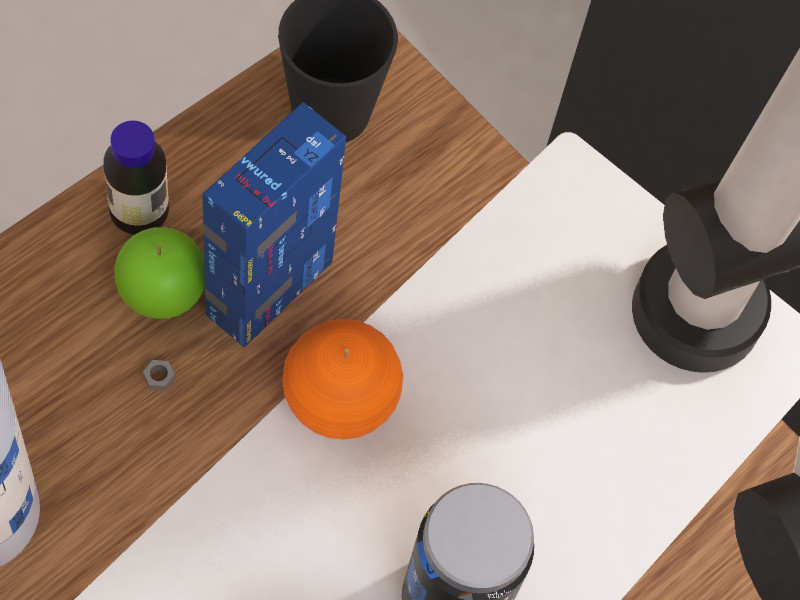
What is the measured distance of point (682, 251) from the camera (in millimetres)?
1229

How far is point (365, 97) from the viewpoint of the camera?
1.318m

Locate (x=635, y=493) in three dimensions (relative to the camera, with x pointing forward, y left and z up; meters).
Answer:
(1.282, -0.165, -0.136)

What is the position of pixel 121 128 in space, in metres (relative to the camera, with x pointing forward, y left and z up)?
(1.259, 0.192, 0.118)

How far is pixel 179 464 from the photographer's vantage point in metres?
1.263

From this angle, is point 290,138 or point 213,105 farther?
point 213,105

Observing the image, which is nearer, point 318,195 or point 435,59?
point 318,195

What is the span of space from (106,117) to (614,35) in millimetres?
708

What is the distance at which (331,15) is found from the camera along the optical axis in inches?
52.94

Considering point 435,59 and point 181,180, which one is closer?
point 181,180

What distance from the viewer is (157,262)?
1.263 metres

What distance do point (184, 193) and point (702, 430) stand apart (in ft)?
1.367

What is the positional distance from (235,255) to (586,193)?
0.321m

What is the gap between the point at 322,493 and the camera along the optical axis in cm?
126.3

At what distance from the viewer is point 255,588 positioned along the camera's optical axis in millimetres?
1230

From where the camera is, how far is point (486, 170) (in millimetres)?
1385

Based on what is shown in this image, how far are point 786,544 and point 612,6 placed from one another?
103.5cm
